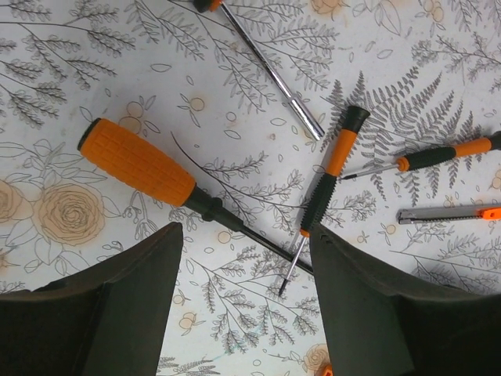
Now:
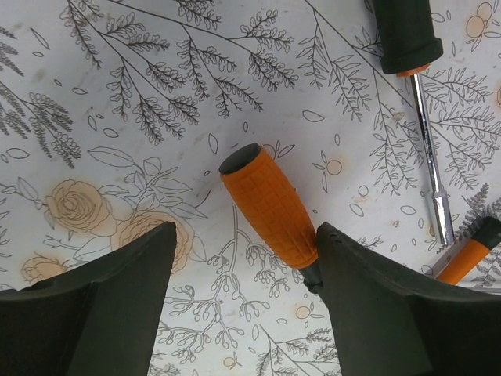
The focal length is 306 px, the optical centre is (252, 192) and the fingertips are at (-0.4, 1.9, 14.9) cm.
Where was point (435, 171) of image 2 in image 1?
[280, 80]
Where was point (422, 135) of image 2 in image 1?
[256, 54]
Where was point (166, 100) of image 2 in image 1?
[32, 90]
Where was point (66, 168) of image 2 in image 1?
out of view
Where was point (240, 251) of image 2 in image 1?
[146, 198]
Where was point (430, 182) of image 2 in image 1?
[281, 91]
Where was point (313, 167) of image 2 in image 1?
[179, 109]
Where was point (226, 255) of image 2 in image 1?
[136, 205]
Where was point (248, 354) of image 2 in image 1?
[192, 288]
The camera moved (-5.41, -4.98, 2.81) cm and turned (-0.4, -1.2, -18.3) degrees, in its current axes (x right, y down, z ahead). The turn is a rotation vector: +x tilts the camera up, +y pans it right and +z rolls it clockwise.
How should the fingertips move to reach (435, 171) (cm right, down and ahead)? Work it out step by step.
Same point in image 1: (280, 80)
Lens distortion: small
With the camera's turn undone = (280, 80) rotated by (0.4, 1.2, 18.3) degrees = (321, 93)
Disparity in x = 321 − 435 = -114 px
Pixels from centre = 321 − 252 = 69 px
Depth = (focal length × move right − pixels from centre × move ahead) / disparity = (306 × (-5.41) − 69 × 2.81) / (-114) = (-1655.46 − 193.89) / (-114) = -1849.35 / (-114) = 16.2 cm
Right of the camera = (x − centre x) × depth / focal length = (435 − 252) × 16.2 / 306 = 9.7 cm
Down from the camera = (y − centre y) × depth / focal length = (171 − 192) × 16.2 / 306 = -1.1 cm
From the fingertips = (right, down, depth) − fingertips = (9.7, -1.1, 16.2) − (-0.4, 1.9, 14.9) = (10.1, -3.0, 1.3) cm
Would closing now pinch that exact spot? no
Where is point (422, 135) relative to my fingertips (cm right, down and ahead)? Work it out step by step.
Same point in image 1: (256, 54)
Lens distortion: small
With the camera's turn undone = (256, 54) rotated by (0.4, 1.2, 18.3) degrees = (306, 60)
Disparity in x = 306 − 422 = -116 px
Pixels from centre = 306 − 252 = 54 px
Depth = (focal length × move right − pixels from centre × move ahead) / disparity = (306 × (-5.41) − 54 × 2.81) / (-116) = (-1655.46 − 151.74) / (-116) = -1807.2 / (-116) = 15.6 cm
Right of the camera = (x − centre x) × depth / focal length = (422 − 252) × 15.6 / 306 = 8.7 cm
Down from the camera = (y − centre y) × depth / focal length = (135 − 192) × 15.6 / 306 = -2.9 cm
From the fingertips = (right, down, depth) − fingertips = (8.7, -2.9, 15.6) − (-0.4, 1.9, 14.9) = (9.1, -4.8, 0.7) cm
Would closing now pinch that exact spot? no
